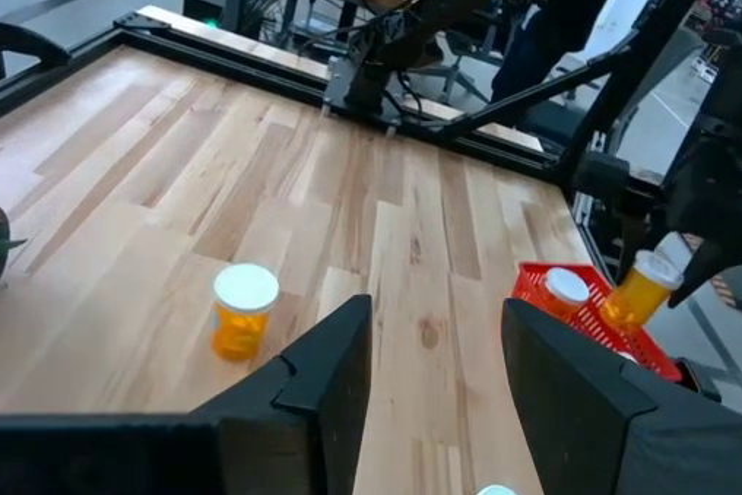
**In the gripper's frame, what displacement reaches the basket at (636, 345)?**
right 22.3 centimetres, then down 20.1 centimetres, then forward 30.8 centimetres

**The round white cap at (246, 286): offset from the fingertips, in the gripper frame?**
left 12.2 centimetres, then down 9.2 centimetres, then forward 21.3 centimetres

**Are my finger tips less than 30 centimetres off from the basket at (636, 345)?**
no

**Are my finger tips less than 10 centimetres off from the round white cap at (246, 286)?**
no

